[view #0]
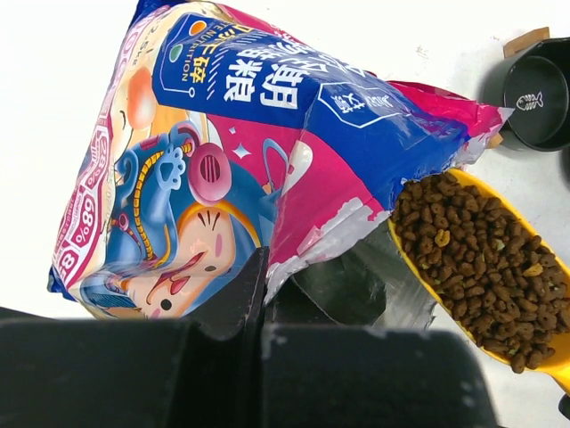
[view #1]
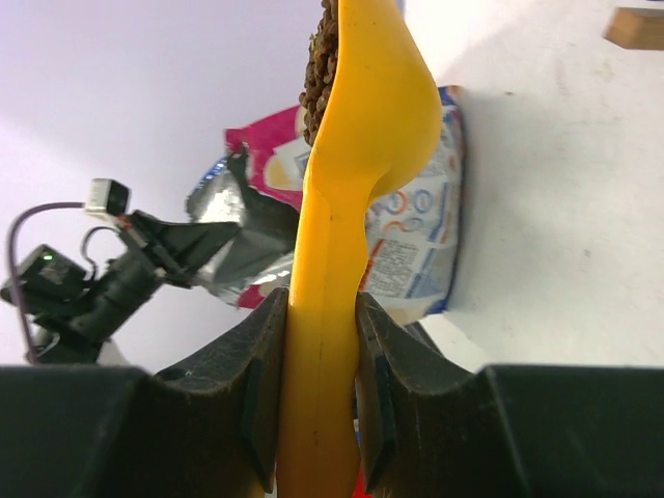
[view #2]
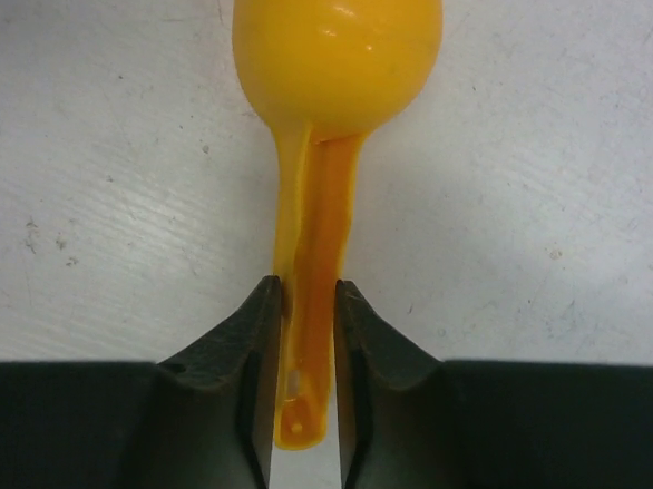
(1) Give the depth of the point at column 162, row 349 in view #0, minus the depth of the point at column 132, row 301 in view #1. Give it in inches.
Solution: -16.7 in
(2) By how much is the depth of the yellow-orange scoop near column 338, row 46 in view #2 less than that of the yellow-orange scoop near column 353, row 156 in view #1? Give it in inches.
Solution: 1.0 in
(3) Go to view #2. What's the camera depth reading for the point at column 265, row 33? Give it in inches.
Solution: 4.4 in
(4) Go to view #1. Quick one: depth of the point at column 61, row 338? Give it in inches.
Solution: 17.7 in
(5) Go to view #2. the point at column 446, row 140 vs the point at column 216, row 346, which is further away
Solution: The point at column 446, row 140
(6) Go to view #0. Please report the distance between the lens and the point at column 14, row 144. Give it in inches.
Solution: 14.6 in
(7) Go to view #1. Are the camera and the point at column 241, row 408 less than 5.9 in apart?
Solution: Yep
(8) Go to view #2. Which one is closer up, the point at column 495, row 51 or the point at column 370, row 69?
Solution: The point at column 370, row 69
